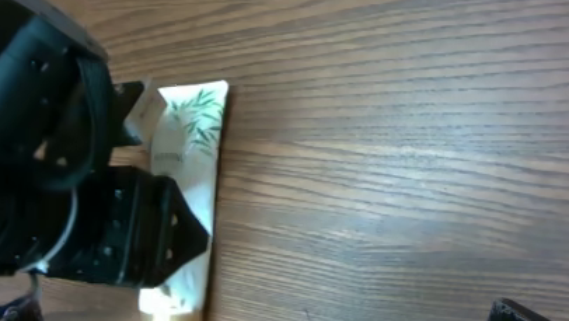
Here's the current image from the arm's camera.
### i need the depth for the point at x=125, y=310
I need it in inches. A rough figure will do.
16

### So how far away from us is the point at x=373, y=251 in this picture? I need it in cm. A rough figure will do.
35

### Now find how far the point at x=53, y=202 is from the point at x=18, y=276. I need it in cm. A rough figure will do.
27

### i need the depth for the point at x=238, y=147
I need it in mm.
385

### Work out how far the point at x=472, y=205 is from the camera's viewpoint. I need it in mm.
329

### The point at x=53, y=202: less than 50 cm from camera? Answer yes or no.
Yes.

